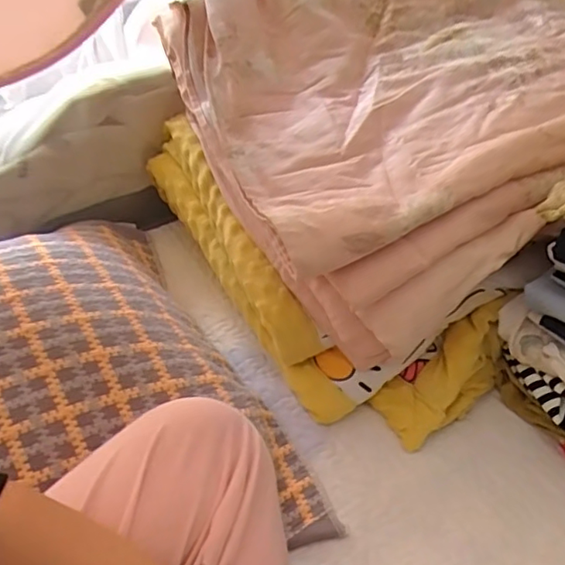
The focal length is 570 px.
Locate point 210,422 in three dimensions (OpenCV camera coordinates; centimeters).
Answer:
(-5.3, 10.5, 42.8)

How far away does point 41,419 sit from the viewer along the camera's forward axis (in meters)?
0.483

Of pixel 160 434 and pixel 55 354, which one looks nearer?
pixel 160 434

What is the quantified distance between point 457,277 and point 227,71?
312 mm

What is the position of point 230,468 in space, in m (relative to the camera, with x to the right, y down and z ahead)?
(-0.037, 0.134, 0.407)

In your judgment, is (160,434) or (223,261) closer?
(160,434)

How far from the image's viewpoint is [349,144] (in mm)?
555

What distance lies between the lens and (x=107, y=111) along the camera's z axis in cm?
70.8

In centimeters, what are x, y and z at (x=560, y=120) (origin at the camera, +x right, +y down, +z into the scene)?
(27.4, -15.9, 55.2)

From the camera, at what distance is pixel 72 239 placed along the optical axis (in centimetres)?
63.8

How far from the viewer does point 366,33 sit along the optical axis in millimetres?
672

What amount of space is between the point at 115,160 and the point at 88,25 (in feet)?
0.503

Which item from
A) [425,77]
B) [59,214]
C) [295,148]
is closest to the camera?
[295,148]

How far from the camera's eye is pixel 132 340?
53.8 cm

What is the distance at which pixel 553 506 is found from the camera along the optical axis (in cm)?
50.1

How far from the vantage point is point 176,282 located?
719 millimetres

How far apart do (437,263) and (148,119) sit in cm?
42.0

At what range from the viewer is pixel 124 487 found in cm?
39.4

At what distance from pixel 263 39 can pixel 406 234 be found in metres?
0.288

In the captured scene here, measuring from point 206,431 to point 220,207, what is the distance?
28.7 centimetres

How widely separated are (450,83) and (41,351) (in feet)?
1.564

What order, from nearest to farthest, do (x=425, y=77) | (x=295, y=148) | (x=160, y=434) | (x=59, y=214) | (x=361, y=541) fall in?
(x=160, y=434)
(x=361, y=541)
(x=295, y=148)
(x=425, y=77)
(x=59, y=214)

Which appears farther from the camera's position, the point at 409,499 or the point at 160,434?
the point at 409,499
